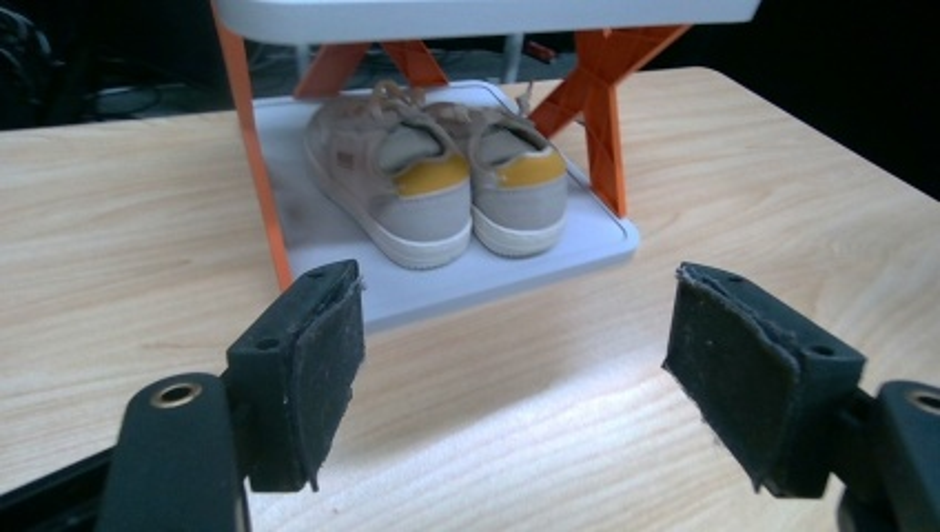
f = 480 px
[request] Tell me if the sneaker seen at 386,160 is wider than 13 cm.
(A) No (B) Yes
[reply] A
